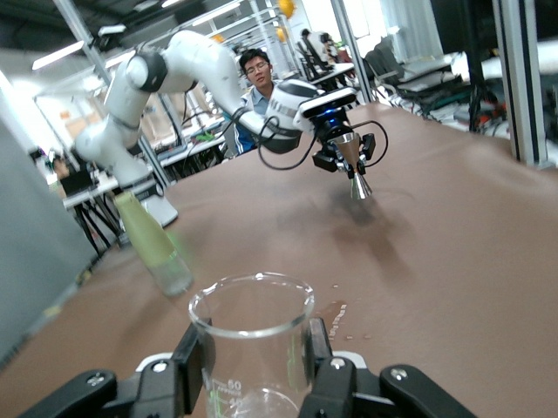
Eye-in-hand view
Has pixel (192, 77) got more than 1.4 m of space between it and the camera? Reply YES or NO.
NO
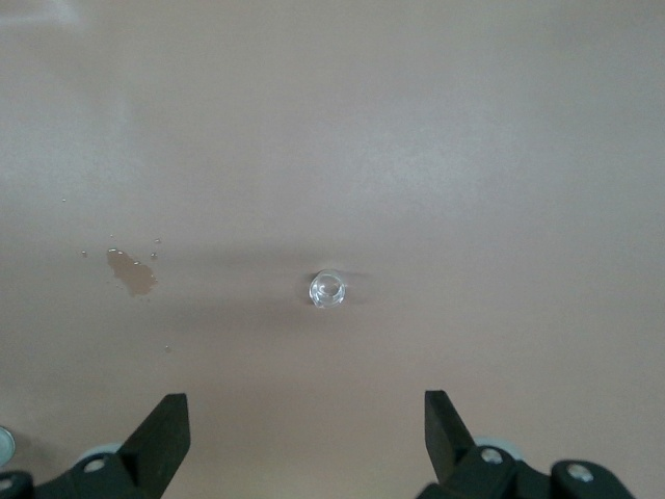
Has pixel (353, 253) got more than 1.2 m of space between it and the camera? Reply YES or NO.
NO
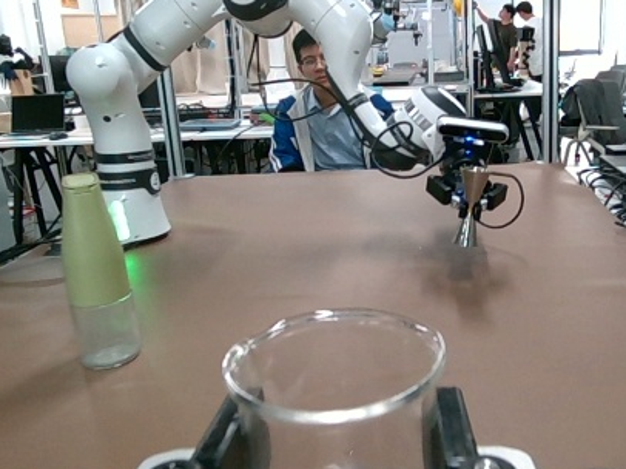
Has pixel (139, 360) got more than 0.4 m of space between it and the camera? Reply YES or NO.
YES
